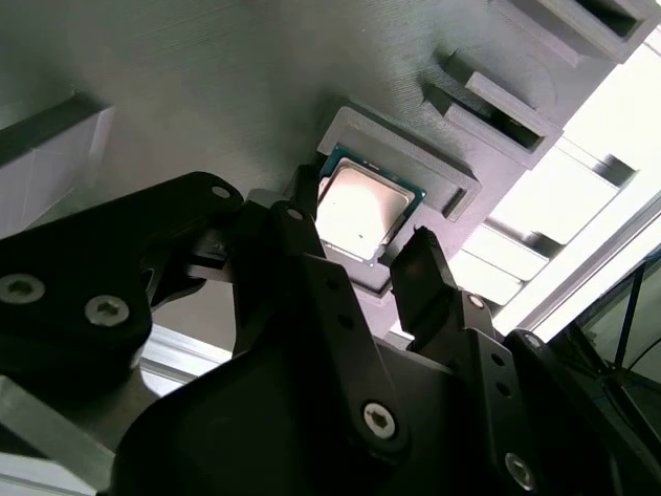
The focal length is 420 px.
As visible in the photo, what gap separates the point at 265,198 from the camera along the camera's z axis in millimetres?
124

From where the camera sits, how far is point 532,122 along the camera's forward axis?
122mm

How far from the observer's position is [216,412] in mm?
61

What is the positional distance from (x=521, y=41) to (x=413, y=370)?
11.1 centimetres

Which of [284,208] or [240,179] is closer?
[284,208]

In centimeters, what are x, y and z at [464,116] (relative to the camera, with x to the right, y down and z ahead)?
(3.9, -3.8, 12.1)

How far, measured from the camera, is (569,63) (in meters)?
0.134

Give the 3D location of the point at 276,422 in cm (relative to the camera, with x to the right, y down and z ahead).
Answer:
(-0.8, 2.7, 6.4)

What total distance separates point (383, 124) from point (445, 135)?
0.025 m

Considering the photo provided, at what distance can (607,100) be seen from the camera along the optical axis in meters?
0.148

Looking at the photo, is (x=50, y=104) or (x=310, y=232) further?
(x=50, y=104)

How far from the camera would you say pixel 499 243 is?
181 millimetres

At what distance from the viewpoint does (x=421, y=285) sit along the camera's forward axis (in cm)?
13.5

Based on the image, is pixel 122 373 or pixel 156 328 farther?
pixel 156 328

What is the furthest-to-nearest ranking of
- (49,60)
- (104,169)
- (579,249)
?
(579,249) → (104,169) → (49,60)

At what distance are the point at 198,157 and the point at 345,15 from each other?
70mm

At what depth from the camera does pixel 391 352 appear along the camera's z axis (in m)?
0.088

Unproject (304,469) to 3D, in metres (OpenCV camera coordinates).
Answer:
(-0.004, 0.032, 0.060)

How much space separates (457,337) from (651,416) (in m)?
1.925

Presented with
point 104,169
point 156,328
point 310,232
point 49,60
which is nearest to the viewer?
point 310,232

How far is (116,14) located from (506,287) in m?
0.188

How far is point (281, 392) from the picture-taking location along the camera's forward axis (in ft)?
0.228

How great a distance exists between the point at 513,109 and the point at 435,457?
99 millimetres
